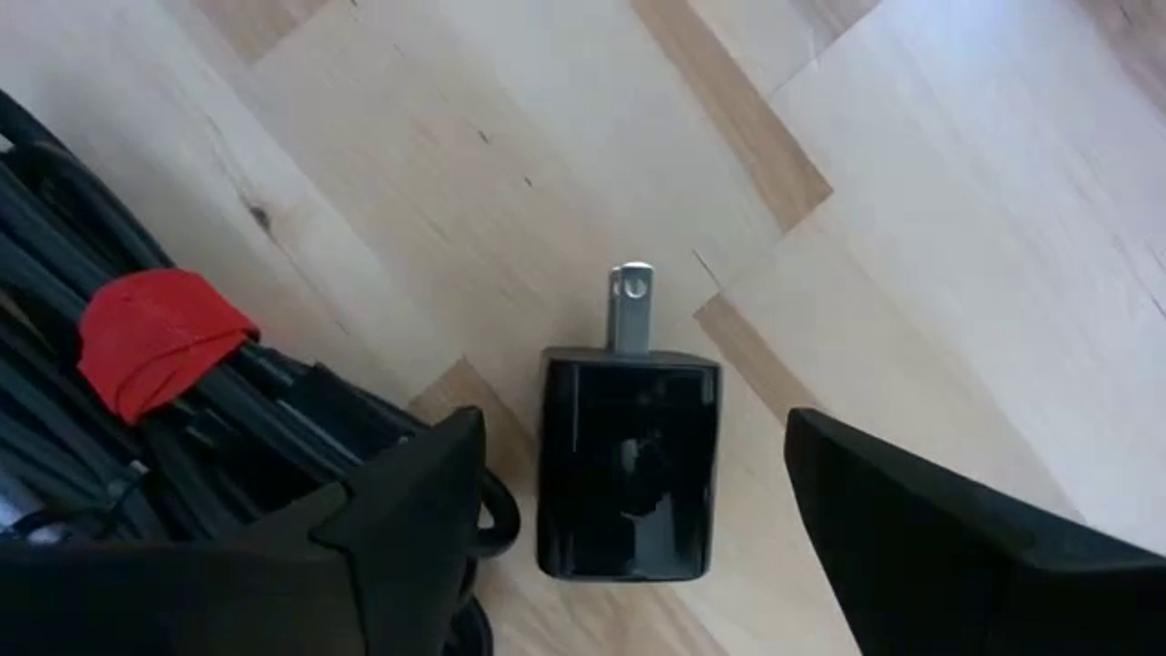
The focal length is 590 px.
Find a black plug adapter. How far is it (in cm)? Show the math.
Location: (629, 394)
Edges: (621, 580), (639, 263)
Span in pixels = √((639 − 621)² + (580 − 263)²) = 318 px
Real span ≈ 5.5 cm
Distance = focal length × real span / span in pixels = 590 × 5.5 / 318 = 10.2 cm
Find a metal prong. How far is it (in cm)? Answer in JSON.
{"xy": [629, 285], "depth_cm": 10.6}
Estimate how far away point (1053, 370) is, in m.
0.142
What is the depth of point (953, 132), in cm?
13.7
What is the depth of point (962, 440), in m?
0.140
